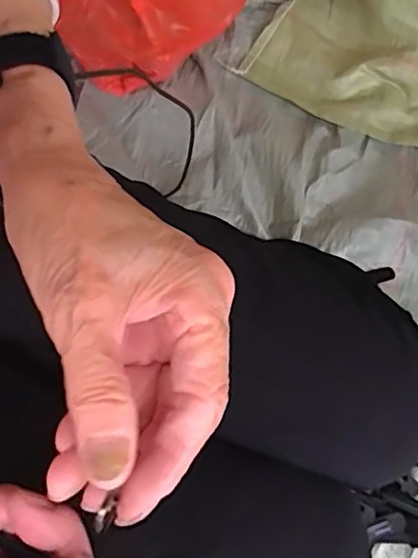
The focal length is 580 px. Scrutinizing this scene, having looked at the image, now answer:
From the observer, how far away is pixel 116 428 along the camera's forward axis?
0.198 meters

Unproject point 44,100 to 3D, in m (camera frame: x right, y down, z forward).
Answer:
(-0.070, -0.076, 0.236)

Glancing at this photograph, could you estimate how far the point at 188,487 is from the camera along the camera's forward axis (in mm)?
305

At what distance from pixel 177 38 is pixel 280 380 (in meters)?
0.601

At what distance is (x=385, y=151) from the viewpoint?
79.3 centimetres

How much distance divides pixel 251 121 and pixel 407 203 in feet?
0.790

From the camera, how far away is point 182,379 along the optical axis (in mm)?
214

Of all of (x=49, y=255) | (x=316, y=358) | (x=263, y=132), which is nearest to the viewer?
(x=49, y=255)

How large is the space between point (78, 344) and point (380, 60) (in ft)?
2.410

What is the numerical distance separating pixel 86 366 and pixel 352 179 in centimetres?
65.8

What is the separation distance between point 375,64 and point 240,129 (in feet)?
0.700

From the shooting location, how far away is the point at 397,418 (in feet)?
0.992

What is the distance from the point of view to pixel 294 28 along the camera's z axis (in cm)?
82.8

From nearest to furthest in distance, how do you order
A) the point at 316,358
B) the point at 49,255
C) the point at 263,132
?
the point at 49,255
the point at 316,358
the point at 263,132

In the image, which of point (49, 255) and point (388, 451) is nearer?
point (49, 255)

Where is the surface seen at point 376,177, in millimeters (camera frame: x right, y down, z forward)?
(230, -141, 794)

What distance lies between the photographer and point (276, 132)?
2.591 feet

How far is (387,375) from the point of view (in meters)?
0.304

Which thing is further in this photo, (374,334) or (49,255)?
(374,334)

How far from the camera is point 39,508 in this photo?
0.228 m

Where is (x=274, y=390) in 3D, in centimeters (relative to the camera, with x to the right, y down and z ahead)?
(3.3, 5.6, 30.9)

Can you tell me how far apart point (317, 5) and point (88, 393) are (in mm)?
822
